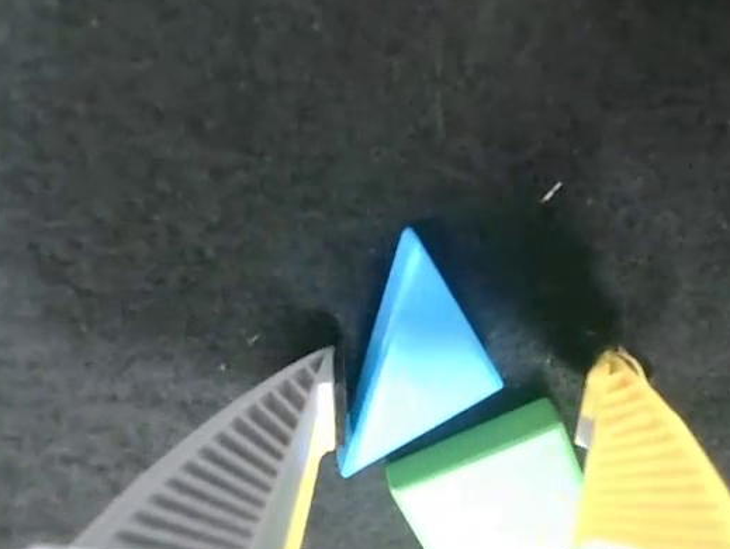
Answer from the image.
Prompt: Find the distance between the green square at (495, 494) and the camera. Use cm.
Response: 12.1 cm

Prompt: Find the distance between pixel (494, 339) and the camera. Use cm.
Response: 11.7 cm

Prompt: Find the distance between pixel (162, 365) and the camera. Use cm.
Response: 11.2 cm

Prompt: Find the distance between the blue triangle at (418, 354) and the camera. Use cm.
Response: 10.9 cm

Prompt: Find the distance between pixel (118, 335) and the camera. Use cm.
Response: 10.9 cm

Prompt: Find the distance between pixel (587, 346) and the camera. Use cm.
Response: 12.0 cm

